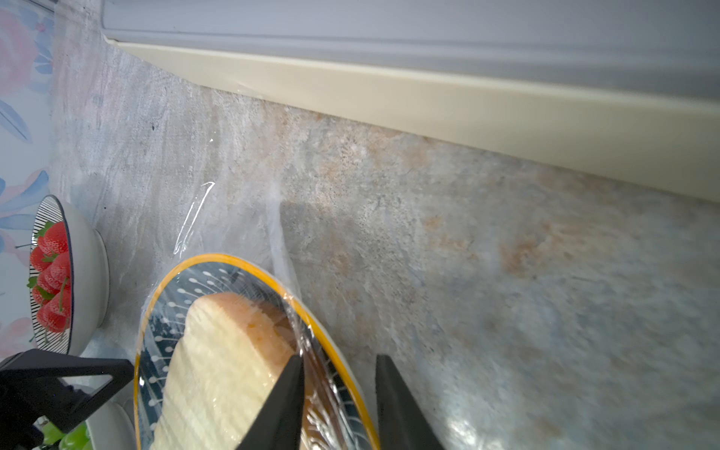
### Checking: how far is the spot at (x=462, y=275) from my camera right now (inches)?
about 4.2 in

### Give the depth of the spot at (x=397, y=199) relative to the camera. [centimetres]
about 12.2 cm

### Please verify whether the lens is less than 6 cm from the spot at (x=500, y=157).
no

